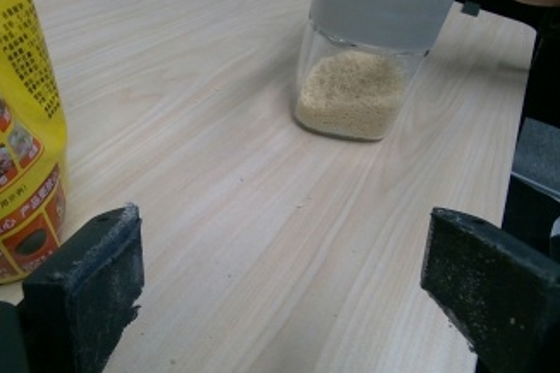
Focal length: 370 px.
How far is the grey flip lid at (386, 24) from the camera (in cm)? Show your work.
Real span ≈ 6.8 cm
Edge pixels: (316, 24), (442, 24)
Apparent span = 442 - 316 = 126 px
Distance from the camera = focal length * real span / apparent span = 370 * 6.8 / 126 = 20.0 cm
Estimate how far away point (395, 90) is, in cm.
22.9
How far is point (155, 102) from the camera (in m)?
0.26
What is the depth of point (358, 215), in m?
0.21
